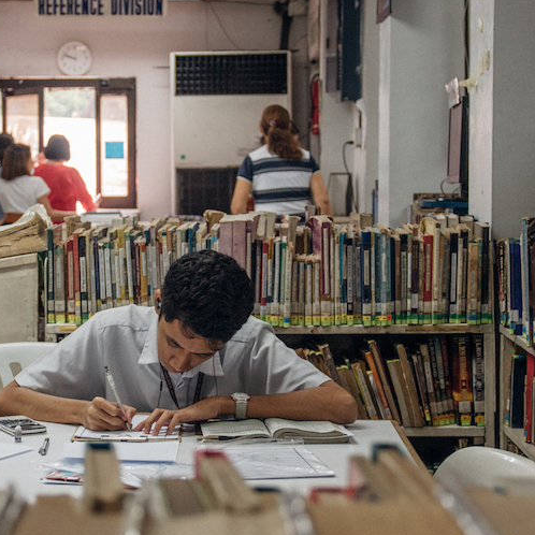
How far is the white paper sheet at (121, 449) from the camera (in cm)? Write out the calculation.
Edges: (63, 451), (177, 451)
True span ≈ 27.5 cm
Apparent span = 177 − 63 = 114 px
Focal length ≈ 860 px
Depth = focal length × true span ÷ apparent span = 860 × 27.5 ÷ 114 = 207.5 cm
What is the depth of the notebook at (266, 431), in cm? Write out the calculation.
Edges: (199, 428), (346, 431)
True span ≈ 37.6 cm
Apparent span = √((346 − 199)² + (431 − 428)²) = 147 px
Depth = focal length × true span ÷ apparent span = 860 × 37.6 ÷ 147 = 220.0 cm
